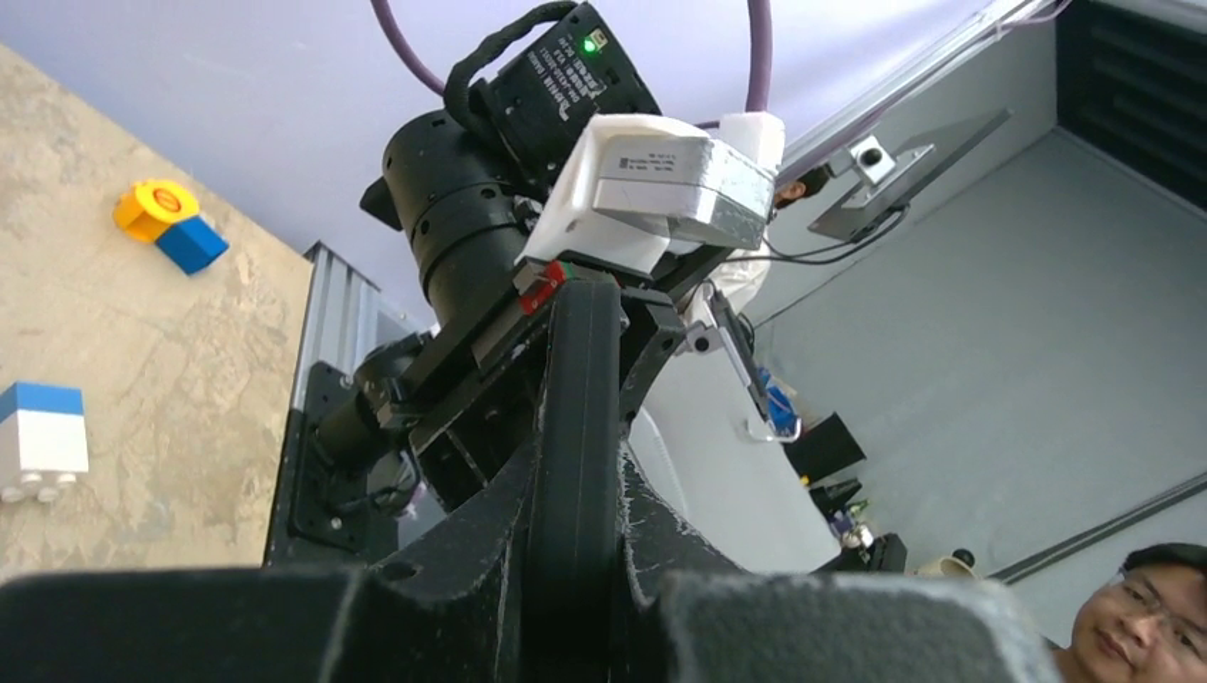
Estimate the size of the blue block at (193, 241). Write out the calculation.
Physical size ≈ 4.2 cm
Edge pixels: (175, 261), (209, 226)
Size in pixels = √((209 − 175)² + (261 − 226)²) = 49 px
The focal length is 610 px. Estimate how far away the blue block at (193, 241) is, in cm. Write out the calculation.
Depth = focal length × physical size ÷ size in pixels = 610 × 4.2 ÷ 49 = 52.3 cm
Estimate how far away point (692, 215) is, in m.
0.164
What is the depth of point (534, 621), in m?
0.077
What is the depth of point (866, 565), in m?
0.937
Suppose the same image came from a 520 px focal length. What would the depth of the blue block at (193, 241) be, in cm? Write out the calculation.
Depth = focal length × physical size ÷ size in pixels = 520 × 4.2 ÷ 49 = 44.6 cm
